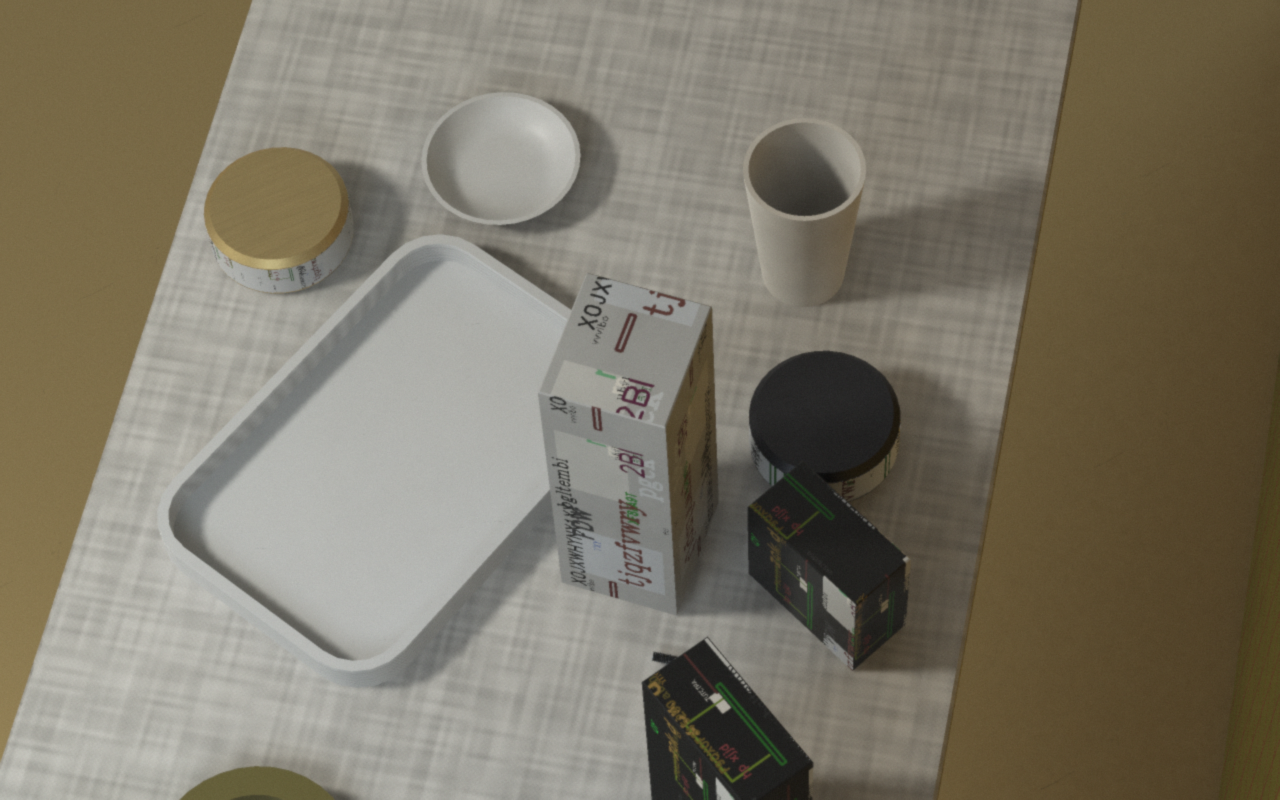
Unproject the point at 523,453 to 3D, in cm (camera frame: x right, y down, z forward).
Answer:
(-6.6, 3.0, 188.7)

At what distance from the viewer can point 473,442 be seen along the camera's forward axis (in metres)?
1.892

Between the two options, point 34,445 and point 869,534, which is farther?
point 34,445

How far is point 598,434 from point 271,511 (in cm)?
27.3

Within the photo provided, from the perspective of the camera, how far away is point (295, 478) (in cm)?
188.5

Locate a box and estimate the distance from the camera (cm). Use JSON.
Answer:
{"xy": [631, 441], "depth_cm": 167.6}

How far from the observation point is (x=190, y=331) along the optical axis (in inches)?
76.35

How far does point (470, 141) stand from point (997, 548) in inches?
32.08

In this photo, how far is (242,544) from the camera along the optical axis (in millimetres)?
1865

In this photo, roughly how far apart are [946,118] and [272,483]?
0.461 metres

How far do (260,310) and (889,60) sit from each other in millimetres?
410

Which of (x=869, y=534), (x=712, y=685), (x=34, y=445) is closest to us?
(x=712, y=685)

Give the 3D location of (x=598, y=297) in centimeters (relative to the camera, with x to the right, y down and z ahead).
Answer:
(-2.1, -5.2, 169.0)

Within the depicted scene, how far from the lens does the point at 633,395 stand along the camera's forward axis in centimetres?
166.1

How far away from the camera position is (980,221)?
1957 millimetres

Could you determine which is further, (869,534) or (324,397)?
(324,397)

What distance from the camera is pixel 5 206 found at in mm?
2852

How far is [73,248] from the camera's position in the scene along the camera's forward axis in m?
2.828
